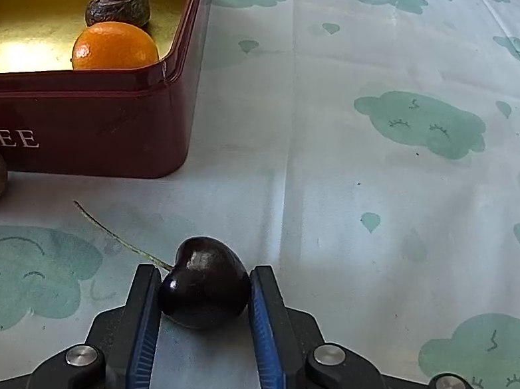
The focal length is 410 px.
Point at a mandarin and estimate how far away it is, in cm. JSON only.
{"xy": [112, 45], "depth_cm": 17.2}
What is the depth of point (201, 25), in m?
0.184
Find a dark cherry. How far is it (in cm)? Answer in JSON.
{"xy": [207, 285], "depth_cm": 10.9}
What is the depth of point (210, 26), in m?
0.234
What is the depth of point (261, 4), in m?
0.253
